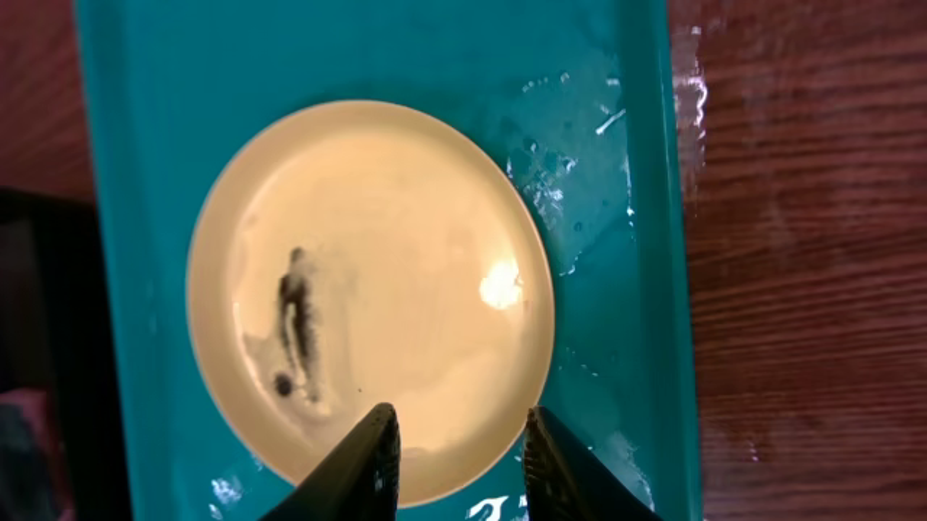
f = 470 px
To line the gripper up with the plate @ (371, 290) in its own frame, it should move 44 millimetres left and 38 millimetres down.
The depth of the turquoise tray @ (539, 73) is 203 millimetres.
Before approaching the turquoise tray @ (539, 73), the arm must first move 34 millimetres right and 60 millimetres up.
